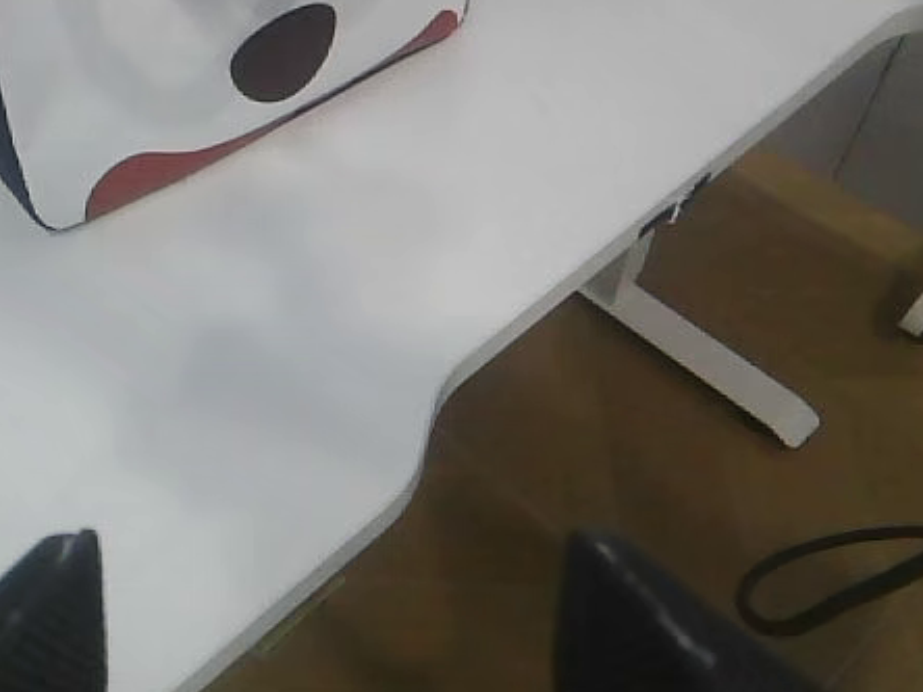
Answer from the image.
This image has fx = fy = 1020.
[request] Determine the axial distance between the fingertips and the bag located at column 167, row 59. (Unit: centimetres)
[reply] 28.8
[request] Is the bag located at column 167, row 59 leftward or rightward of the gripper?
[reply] left
